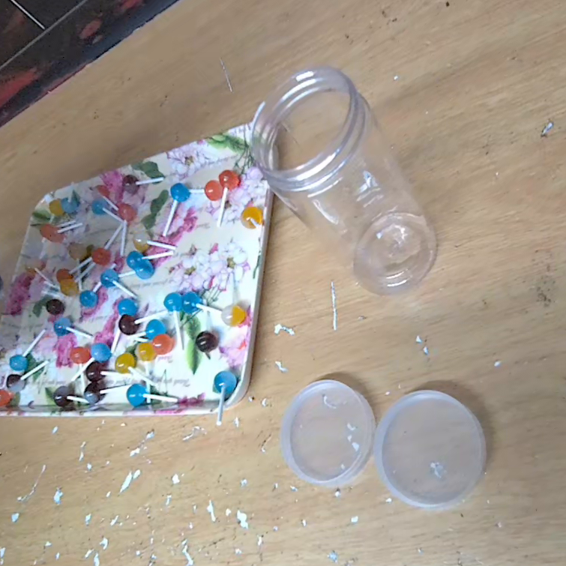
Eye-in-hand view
To push the lid at (429, 433) off the nearer of the photo's left and right edges, which side of it do I poke, right or left?
Answer:
Left
With pixel columns counted from the left edge, is the flowered tray at (189, 246)'s column minus the centre column negative or positive?
Answer:
Negative
